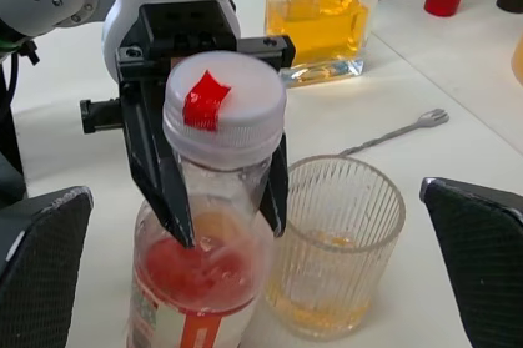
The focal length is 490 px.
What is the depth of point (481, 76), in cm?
49.9
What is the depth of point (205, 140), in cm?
14.5
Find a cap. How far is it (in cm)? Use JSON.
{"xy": [222, 106], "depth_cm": 14.0}
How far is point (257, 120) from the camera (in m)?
0.142
